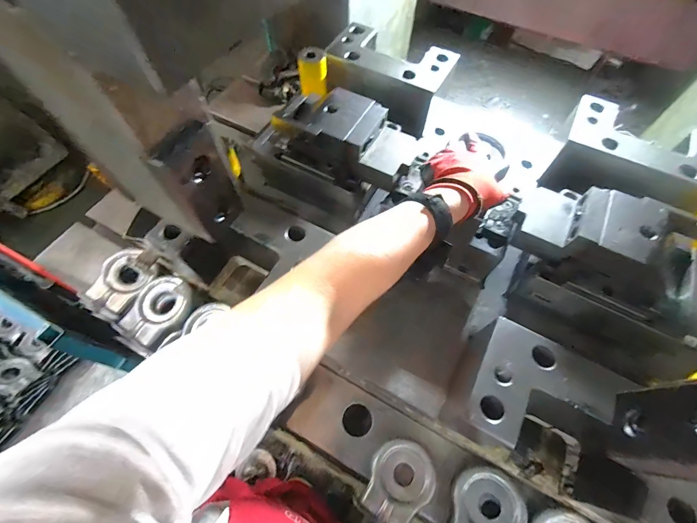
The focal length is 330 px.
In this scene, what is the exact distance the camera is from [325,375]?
0.564 meters

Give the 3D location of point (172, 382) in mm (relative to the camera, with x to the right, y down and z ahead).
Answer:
(-102, 70, 189)

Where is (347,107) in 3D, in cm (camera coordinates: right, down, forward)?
(-0.2, -23.5, 50.0)

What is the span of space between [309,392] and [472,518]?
0.294 meters

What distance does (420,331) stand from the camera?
51.3cm

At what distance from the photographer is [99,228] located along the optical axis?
2.438ft

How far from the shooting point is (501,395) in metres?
0.354

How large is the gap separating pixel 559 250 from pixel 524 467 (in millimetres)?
333

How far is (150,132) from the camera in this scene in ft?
0.670

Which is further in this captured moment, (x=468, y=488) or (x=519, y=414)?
(x=468, y=488)

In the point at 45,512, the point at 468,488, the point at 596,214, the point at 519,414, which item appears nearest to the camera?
the point at 45,512

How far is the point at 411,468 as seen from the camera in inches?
19.61

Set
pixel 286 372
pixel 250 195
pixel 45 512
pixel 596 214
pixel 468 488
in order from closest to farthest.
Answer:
pixel 45 512
pixel 286 372
pixel 596 214
pixel 468 488
pixel 250 195

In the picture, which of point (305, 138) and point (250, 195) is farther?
point (250, 195)

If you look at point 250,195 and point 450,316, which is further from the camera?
point 250,195

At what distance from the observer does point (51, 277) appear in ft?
2.153

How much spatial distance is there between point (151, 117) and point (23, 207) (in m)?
2.146

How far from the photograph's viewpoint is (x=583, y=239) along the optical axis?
1.347 feet

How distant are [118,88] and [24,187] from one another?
215.7 cm

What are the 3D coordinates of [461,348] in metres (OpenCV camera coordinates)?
(0.165, 0.128, 0.478)

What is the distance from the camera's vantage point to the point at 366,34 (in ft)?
2.178

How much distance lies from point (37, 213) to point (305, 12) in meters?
1.856

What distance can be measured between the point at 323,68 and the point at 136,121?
1.660 feet
